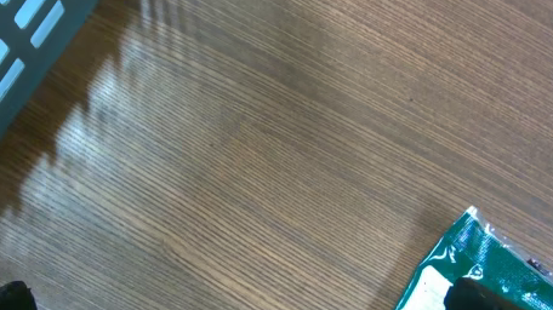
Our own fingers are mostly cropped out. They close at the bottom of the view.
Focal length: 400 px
Q1. Robot self-check: advance 0.2 meters in gripper direction; still short of the green packet?
A1. no

Q2. How much do the fingers need to go left or right to get in line with the green packet (m)?
A2. 0.149 meters right

